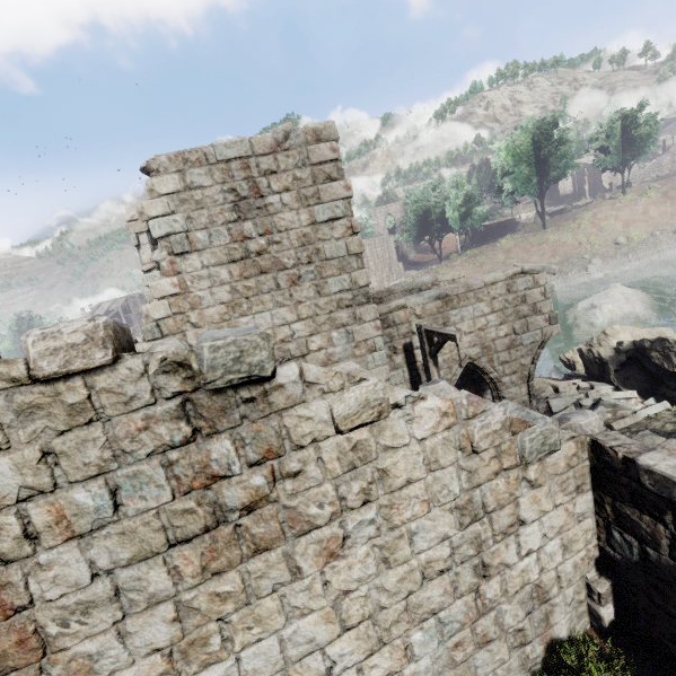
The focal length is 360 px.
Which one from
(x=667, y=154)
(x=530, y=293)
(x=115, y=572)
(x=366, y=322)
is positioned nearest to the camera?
(x=115, y=572)

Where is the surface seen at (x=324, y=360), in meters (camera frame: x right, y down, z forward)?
(-0.35, 0.54, 8.91)

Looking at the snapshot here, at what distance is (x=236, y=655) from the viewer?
3.88 metres

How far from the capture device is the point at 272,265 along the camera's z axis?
8247mm

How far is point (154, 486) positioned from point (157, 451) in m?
0.34

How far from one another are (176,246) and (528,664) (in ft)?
31.4

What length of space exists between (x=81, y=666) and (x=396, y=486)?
3460 mm

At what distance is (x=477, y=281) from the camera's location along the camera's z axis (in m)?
10.5

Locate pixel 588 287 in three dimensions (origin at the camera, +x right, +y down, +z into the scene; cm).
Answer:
(2221, -456, 3236)

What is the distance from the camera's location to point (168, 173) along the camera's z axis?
24.5 ft

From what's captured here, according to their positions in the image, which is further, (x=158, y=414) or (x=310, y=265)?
(x=310, y=265)

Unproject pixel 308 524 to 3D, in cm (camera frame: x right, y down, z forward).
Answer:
(-33, 203, 399)

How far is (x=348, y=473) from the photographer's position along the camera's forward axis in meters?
4.09

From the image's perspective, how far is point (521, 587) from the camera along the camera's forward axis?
5332 millimetres

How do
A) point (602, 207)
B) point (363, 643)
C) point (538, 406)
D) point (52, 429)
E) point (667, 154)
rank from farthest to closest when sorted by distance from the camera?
1. point (667, 154)
2. point (602, 207)
3. point (538, 406)
4. point (363, 643)
5. point (52, 429)

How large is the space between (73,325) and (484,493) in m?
5.05

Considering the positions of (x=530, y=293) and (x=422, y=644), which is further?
(x=530, y=293)

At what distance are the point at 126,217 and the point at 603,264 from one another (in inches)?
1590

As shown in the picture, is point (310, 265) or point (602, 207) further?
point (602, 207)

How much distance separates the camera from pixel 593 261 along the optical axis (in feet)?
117

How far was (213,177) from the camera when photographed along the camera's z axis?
7666 millimetres

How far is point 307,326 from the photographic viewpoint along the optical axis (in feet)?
28.4

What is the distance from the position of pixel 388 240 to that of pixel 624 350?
38290mm
